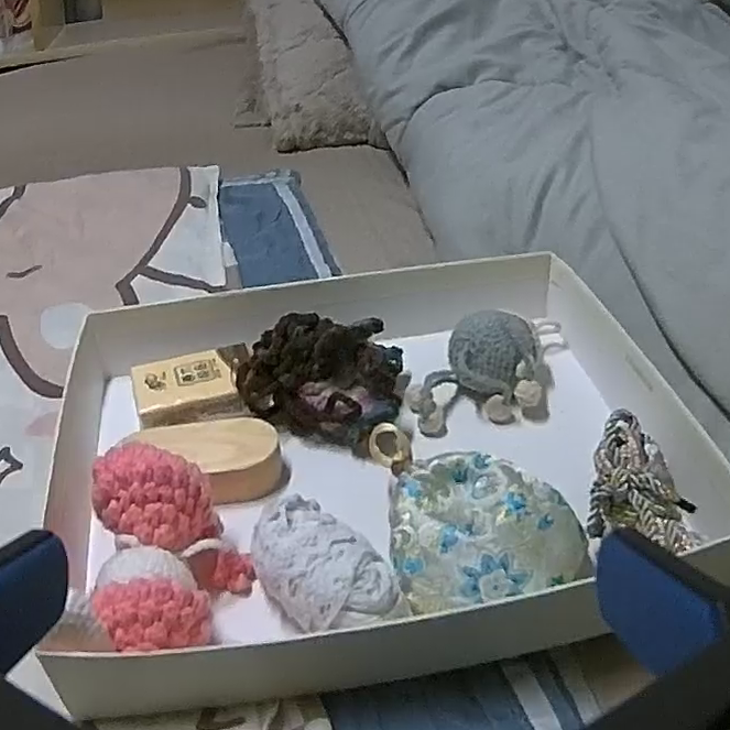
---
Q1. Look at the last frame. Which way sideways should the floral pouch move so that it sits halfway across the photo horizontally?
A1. left

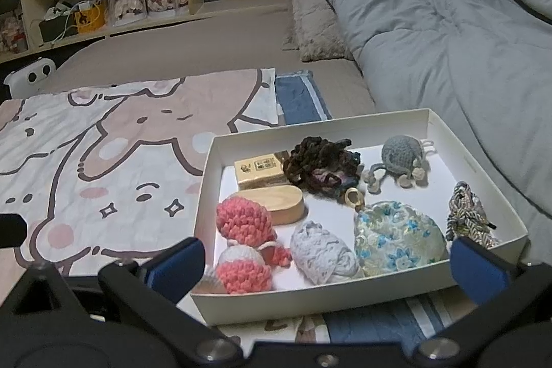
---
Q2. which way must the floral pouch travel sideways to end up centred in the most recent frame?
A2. left

